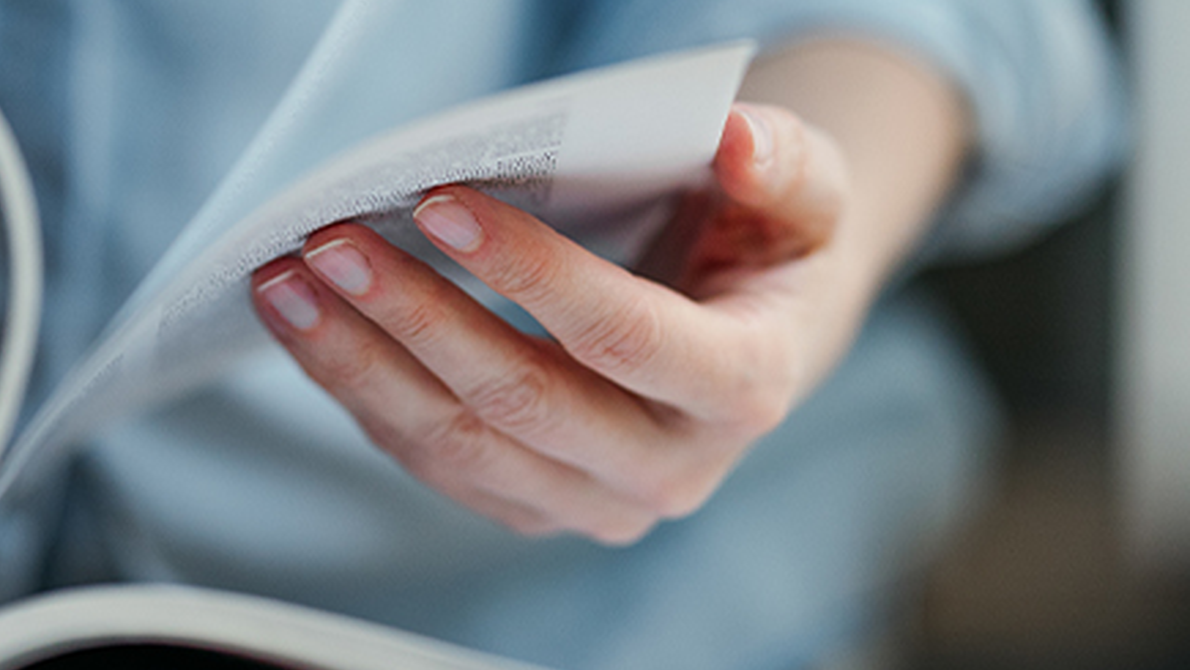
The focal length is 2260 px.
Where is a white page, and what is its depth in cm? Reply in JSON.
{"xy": [482, 143], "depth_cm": 42.6}
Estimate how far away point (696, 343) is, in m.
0.491
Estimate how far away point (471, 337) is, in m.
0.482
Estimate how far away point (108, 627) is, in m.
0.463
